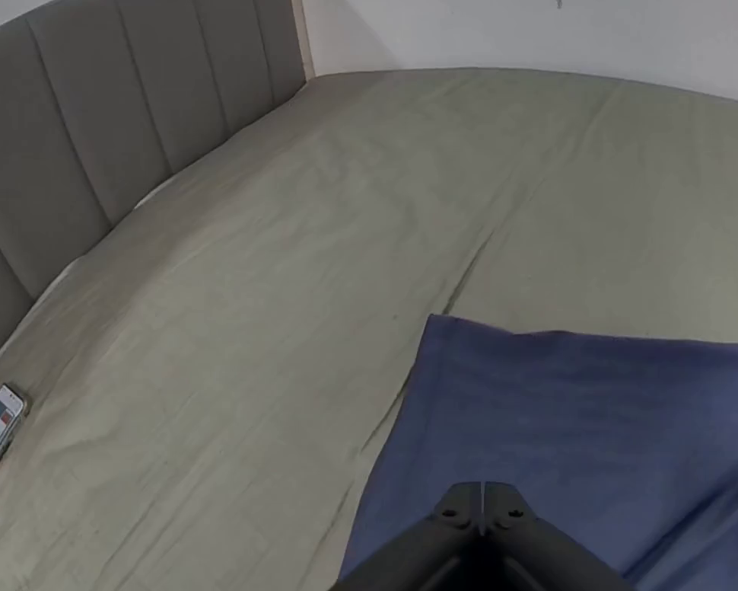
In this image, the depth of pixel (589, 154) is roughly forty-eight centimetres.
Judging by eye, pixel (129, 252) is fifty-two centimetres from the camera.
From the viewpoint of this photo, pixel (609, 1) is sixty-four centimetres away.
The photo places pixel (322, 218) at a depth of forty-seven centimetres.
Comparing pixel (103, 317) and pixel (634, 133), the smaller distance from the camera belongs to pixel (103, 317).
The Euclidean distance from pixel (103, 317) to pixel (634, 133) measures seventy-two centimetres.
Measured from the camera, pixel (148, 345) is thirty-eight centimetres away.
